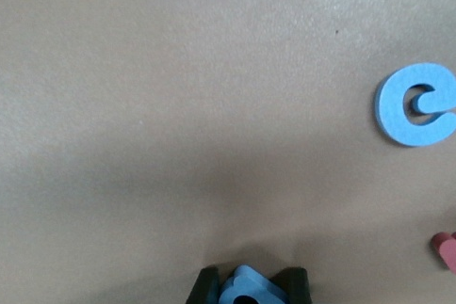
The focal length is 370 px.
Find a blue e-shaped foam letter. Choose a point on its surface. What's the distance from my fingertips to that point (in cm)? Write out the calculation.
Where the fingertips would meet: pixel (253, 290), depth ≈ 16.4 cm
Blue e-shaped foam letter: pixel (441, 97), depth ≈ 13.7 cm
Forward = object depth − fingertip depth = 13.7 − 16.4 = -2.7 cm
Right of the fingertips ≈ 7.3 cm
Down from the fingertips ≈ -8.3 cm
Total distance = √(forward² + right² + down²) = √((-2.7)² + 7.3² + (-8.3)²) = 11.4 cm
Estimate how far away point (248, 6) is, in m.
0.138
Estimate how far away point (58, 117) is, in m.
0.145
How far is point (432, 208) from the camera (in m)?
0.153
